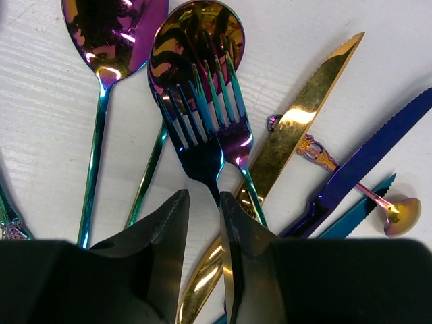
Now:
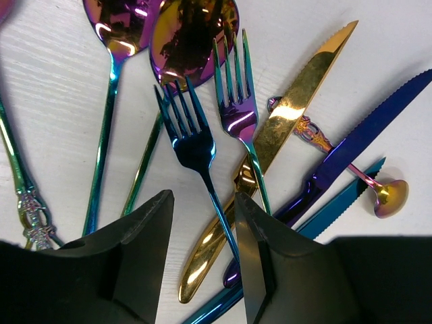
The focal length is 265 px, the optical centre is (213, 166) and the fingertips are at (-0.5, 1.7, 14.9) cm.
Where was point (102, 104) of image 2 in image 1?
[89, 130]
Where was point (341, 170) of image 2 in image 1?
[348, 189]
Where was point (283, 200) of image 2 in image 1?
[287, 222]
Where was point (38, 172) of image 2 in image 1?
[22, 202]
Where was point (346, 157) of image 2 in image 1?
[353, 175]
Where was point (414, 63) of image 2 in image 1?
[425, 74]
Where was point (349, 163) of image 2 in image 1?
[357, 181]
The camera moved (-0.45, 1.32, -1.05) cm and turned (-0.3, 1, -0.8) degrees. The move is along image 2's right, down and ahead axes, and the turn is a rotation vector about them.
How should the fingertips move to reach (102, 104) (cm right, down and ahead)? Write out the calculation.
In image 1: (89, 130)
Lens distortion: small
With the camera's turn undone = (89, 130) rotated by (0.3, -1, 0.8) degrees = (84, 127)
Disparity in y = 127 - 104 = 23 px
Pixels from centre = 127 - 166 = -39 px
Depth = (focal length * move down - pixels from centre * move ahead) / disparity = (265 * 1.32 - (-39) * (-1.05)) / 23 = (349.8 - 40.95) / 23 = 308.85 / 23 = 13.4 cm
Right of the camera = (x - centre x) * depth / focal length = (102 - 213) * 13.4 / 265 = -5.6 cm
Down from the camera = (y - centre y) * depth / focal length = (104 - 166) * 13.4 / 265 = -3.1 cm
Offset = (right, down, depth) - fingertips = (-5.6, -3.1, 13.4) - (-0.5, 1.7, 14.9) = (-5.1, -4.8, -1.5) cm
If I closed now, would that point be between the fingertips? no
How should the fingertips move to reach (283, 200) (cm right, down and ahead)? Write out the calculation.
In image 1: (287, 222)
Lens distortion: small
With the camera's turn undone = (287, 222) rotated by (0.3, -1, 0.8) degrees = (281, 221)
Disparity in y = 221 - 200 = 21 px
Pixels from centre = 221 - 166 = 55 px
Depth = (focal length * move down - pixels from centre * move ahead) / disparity = (265 * 1.32 - 55 * (-1.05)) / 21 = (349.8 - (-57.75)) / 21 = 407.55 / 21 = 19.4 cm
Right of the camera = (x - centre x) * depth / focal length = (283 - 213) * 19.4 / 265 = 5.1 cm
Down from the camera = (y - centre y) * depth / focal length = (200 - 166) * 19.4 / 265 = 2.5 cm
Offset = (right, down, depth) - fingertips = (5.1, 2.5, 19.4) - (-0.5, 1.7, 14.9) = (5.6, 0.8, 4.5) cm
If I closed now, would that point be between the fingertips? no
